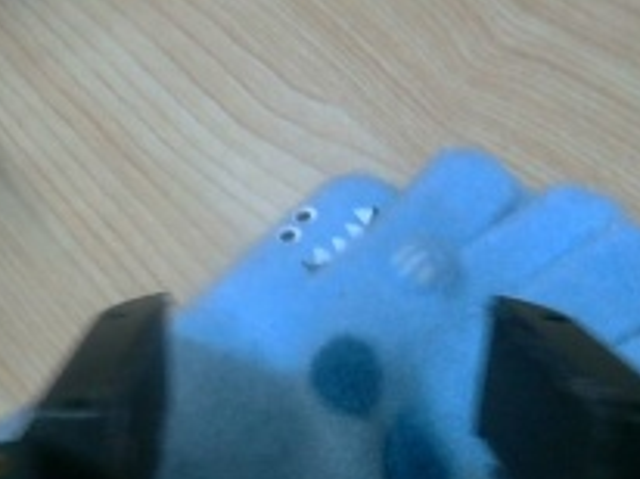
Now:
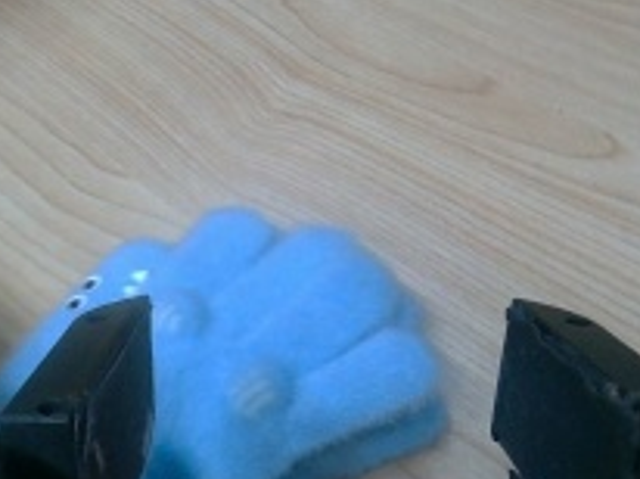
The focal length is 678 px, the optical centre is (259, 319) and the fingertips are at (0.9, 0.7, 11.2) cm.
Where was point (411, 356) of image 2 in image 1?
out of view
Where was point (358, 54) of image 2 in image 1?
out of view
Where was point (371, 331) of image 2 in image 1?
out of view
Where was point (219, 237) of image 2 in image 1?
[459, 184]
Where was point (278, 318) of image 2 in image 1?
[543, 289]
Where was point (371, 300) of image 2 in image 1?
out of view
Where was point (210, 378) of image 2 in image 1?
[459, 346]
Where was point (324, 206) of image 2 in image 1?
[563, 163]
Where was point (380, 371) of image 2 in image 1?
out of view
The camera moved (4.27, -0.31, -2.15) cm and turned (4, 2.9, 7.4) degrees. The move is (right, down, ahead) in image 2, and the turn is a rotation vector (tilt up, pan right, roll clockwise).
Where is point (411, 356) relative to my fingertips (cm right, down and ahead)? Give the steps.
In image 1: out of view, so can't triangulate
Estimated depth ≈ 14.4 cm
Right of the camera = (x − centre x) × depth / focal length = (411 − 259) × 14.4 / 678 = 3.2 cm
Down from the camera = (y − centre y) × depth / focal length = (356 − 319) × 14.4 / 678 = 0.8 cm
From the fingertips = (right, down, depth) − fingertips = (3.2, 0.8, 14.4) − (0.9, 0.7, 11.2) = (2.3, 0.1, 3.2) cm
Between the fingers? no
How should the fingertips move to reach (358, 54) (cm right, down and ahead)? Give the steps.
In image 1: out of view, so can't triangulate
Estimated depth ≈ 22.2 cm
Right of the camera = (x − centre x) × depth / focal length = (358 − 259) × 22.2 / 678 = 3.2 cm
Down from the camera = (y − centre y) × depth / focal length = (54 − 319) × 22.2 / 678 = -8.7 cm
From the fingertips = (right, down, depth) − fingertips = (3.2, -8.7, 22.2) − (0.9, 0.7, 11.2) = (2.3, -9.4, 11.0) cm
Between the fingers? no
